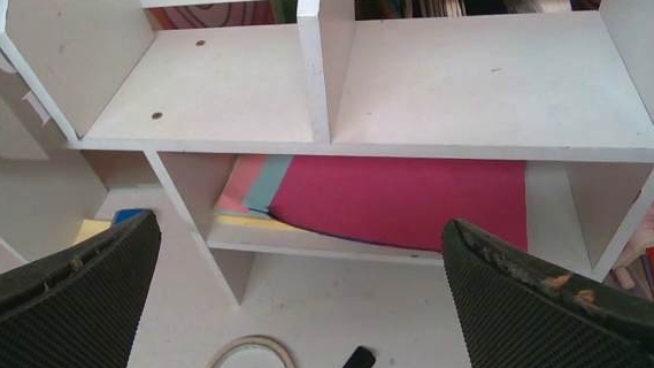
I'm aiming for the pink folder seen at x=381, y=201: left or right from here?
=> right
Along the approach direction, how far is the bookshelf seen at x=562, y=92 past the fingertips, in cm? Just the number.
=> 13.8
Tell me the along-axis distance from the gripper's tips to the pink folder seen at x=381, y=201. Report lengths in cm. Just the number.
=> 14.9
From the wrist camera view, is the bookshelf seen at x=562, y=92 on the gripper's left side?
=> No
